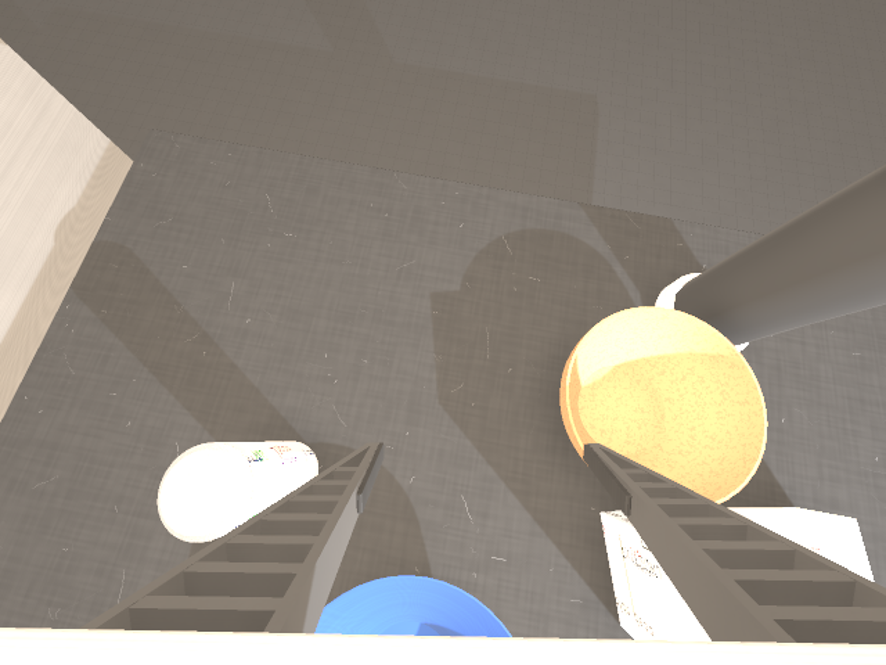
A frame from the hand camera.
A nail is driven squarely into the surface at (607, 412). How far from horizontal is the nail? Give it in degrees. 90
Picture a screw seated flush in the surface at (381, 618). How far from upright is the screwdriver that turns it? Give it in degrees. 51
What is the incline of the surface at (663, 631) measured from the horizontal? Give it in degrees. 90
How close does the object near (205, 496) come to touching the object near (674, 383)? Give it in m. 0.21
